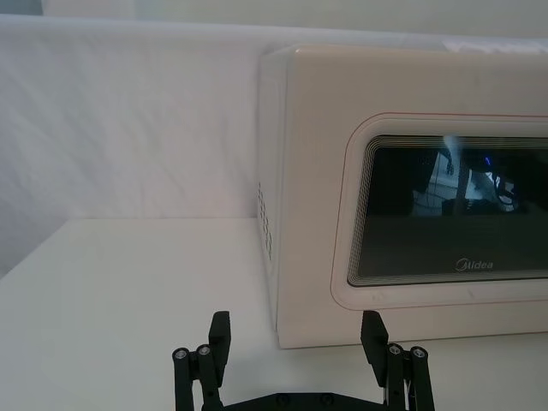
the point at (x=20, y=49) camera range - 447 mm.
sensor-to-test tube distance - Not in the image.
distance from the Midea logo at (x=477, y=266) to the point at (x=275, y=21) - 479 mm.
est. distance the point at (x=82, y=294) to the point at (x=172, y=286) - 95 mm.
